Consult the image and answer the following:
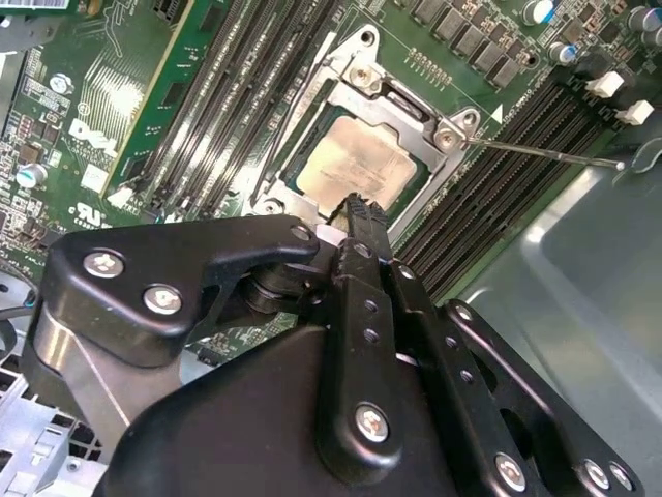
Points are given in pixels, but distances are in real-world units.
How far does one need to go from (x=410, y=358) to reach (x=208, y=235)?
2.11 inches

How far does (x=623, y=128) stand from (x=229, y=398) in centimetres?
19.6

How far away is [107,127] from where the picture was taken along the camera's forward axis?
0.569ft

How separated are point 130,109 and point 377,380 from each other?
157 millimetres

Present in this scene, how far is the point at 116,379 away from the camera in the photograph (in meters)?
0.064

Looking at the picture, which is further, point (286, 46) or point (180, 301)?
point (286, 46)

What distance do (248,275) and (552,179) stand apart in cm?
15.7

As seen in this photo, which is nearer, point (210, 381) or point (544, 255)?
point (210, 381)

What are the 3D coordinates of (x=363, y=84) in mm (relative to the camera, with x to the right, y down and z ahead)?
(14, -65, 165)

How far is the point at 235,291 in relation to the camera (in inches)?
4.27

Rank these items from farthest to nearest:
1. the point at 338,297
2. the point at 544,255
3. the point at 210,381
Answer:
the point at 544,255
the point at 338,297
the point at 210,381

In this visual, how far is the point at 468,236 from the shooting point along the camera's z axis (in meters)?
0.207

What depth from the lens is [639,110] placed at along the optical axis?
16.2 centimetres

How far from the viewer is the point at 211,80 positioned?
0.163m

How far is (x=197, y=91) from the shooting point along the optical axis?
0.164 metres

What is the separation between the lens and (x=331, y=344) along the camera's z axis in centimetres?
7.9

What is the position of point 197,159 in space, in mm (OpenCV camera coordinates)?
(-58, -38, 180)

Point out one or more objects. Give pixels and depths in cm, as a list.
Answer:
- cpu cover (405, 105): 17.1 cm
- thin locking lever (547, 153): 18.3 cm
